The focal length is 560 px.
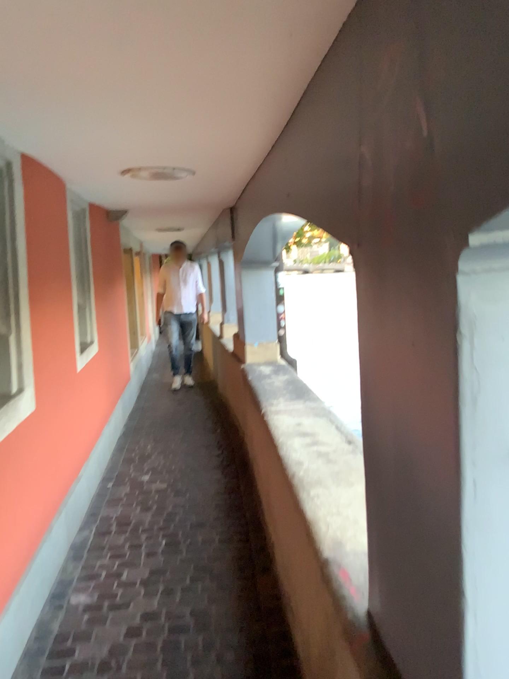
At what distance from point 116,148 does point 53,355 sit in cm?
106

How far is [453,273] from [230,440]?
403 centimetres

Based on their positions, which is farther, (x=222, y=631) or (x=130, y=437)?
(x=130, y=437)

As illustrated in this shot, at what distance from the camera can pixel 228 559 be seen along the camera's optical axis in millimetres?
2793

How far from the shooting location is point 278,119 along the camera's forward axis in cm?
205

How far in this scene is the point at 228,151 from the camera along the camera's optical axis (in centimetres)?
260

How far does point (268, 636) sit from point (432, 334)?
181 centimetres

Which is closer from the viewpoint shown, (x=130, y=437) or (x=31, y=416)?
(x=31, y=416)

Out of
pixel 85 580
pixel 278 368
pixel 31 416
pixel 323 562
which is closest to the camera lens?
pixel 323 562

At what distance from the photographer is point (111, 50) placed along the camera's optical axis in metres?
1.39

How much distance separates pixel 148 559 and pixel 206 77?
2260 millimetres

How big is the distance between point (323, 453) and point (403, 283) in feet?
5.06

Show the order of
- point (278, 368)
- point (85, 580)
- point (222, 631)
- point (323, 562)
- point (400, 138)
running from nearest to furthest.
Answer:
point (400, 138)
point (323, 562)
point (222, 631)
point (85, 580)
point (278, 368)

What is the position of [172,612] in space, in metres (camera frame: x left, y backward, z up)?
(0.34, -2.38, -1.19)

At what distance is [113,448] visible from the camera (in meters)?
4.48

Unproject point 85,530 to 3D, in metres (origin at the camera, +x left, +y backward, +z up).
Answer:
(0.94, -3.14, -1.11)

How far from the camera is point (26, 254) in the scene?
2467 millimetres

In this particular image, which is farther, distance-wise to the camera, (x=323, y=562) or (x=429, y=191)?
(x=323, y=562)

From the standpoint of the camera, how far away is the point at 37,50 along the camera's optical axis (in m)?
1.39

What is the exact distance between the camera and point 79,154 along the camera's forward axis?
8.69 ft

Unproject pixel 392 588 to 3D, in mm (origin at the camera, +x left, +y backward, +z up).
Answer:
(-283, -1144, -522)

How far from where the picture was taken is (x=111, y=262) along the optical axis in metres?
4.70

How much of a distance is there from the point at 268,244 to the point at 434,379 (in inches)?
133
